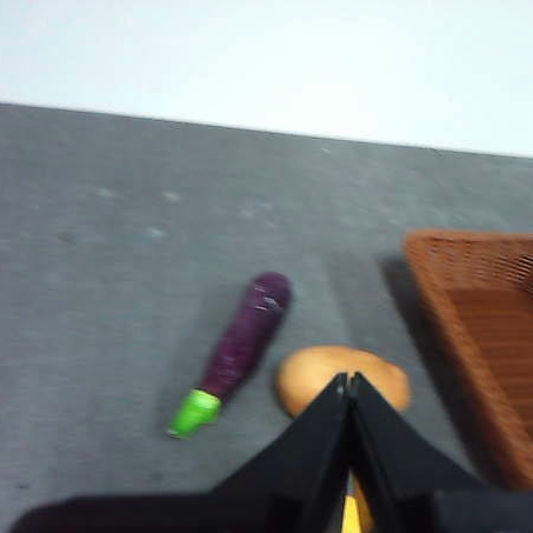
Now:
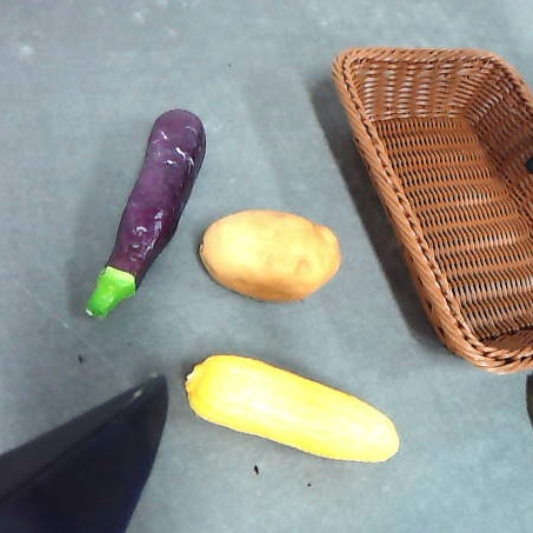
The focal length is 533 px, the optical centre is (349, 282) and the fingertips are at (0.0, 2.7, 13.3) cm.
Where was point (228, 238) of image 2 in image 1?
[307, 363]
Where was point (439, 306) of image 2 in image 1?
[511, 441]
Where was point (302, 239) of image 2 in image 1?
[374, 370]
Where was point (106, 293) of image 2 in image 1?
[191, 414]
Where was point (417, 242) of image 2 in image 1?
[486, 381]
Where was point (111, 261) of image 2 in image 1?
[198, 385]
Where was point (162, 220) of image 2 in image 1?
[249, 353]
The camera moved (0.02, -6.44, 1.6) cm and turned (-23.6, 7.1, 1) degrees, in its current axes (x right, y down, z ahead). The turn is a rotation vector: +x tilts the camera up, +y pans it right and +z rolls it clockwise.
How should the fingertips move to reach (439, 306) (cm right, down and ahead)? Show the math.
Same point in image 1: (511, 441)
Lens distortion: small
With the camera's turn undone = (511, 441) rotated by (23.6, -7.1, -1) degrees = (437, 213)
Disparity in y = 213 − 306 = -93 px
Pixels from centre = 213 − 282 = -69 px
Depth = (focal length × move down − pixels from centre × move ahead) / disparity = (533 × (-6.44) − (-69) × 1.6) / (-93) = (-3432.52 − (-110.4)) / (-93) = -3322.12 / (-93) = 35.7 cm
Right of the camera = (x − centre x) × depth / focal length = (439 − 349) × 35.7 / 533 = 6.0 cm
Down from the camera = (y − centre y) × depth / focal length = (306 − 282) × 35.7 / 533 = 1.6 cm
From the fingertips = (right, down, depth) − fingertips = (6.0, 1.6, 35.7) − (0.0, 2.7, 13.3) = (6.0, -1.1, 22.4) cm
Between the fingers? no
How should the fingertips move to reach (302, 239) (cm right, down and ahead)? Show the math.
Same point in image 1: (374, 370)
Lens distortion: small
With the camera's turn undone = (374, 370) rotated by (23.6, -7.1, -1) degrees = (306, 147)
Disparity in y = 147 − 239 = -92 px
Pixels from centre = 147 − 282 = -135 px
Depth = (focal length × move down − pixels from centre × move ahead) / disparity = (533 × (-6.44) − (-135) × 1.6) / (-92) = (-3432.52 − (-216)) / (-92) = -3216.52 / (-92) = 35.0 cm
Right of the camera = (x − centre x) × depth / focal length = (302 − 349) × 35.0 / 533 = -3.1 cm
Down from the camera = (y − centre y) × depth / focal length = (239 − 282) × 35.0 / 533 = -2.8 cm
From the fingertips = (right, down, depth) − fingertips = (-3.1, -2.8, 35.0) − (0.0, 2.7, 13.3) = (-3.1, -5.5, 21.7) cm
Between the fingers? no
